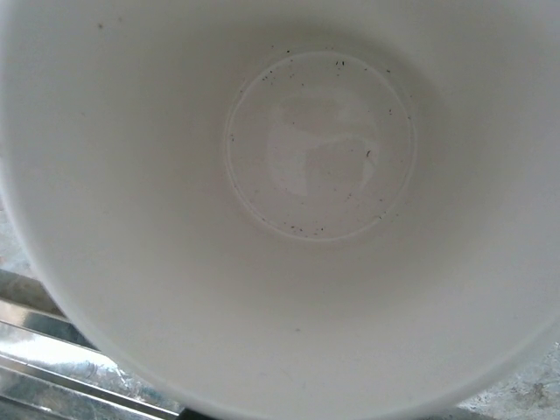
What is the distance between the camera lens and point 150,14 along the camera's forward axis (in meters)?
0.068

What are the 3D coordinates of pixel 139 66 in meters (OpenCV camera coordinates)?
(-0.030, -0.030, 0.071)

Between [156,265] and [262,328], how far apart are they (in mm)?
24

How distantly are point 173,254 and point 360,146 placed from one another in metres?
0.080

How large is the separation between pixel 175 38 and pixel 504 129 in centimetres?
7.8

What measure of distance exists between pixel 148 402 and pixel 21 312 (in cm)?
7.6

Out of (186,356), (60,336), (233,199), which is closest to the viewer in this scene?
(186,356)

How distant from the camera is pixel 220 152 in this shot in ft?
0.387

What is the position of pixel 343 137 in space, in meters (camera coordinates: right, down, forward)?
(0.022, -0.027, 0.125)

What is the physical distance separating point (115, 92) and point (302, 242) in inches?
3.09

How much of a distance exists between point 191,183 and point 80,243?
4.2 cm

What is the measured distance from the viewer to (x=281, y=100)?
123 mm

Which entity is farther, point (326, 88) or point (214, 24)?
point (326, 88)

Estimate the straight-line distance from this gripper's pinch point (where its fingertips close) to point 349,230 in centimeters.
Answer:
5.0

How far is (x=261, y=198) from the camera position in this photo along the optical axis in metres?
0.128

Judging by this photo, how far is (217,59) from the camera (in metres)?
0.097

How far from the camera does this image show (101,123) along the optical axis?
2.57 inches

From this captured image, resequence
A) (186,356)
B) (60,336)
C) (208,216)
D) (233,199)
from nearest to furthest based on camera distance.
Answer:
(186,356)
(208,216)
(233,199)
(60,336)

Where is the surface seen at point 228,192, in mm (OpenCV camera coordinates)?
(-19, -6, 117)

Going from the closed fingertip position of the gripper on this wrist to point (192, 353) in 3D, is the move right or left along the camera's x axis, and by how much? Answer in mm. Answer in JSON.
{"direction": "left", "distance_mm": 16}

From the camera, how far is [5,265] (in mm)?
172

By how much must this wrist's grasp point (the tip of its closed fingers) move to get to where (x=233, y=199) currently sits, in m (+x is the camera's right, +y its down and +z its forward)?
(-0.019, -0.039, 0.024)

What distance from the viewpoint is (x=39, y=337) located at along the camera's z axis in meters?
0.175

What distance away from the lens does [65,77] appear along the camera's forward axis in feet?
0.184

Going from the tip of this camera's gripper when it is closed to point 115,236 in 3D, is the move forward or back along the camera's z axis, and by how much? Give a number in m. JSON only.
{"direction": "back", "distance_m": 0.032}

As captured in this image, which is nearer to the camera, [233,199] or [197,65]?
[197,65]

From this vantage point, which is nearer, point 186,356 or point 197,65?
point 186,356
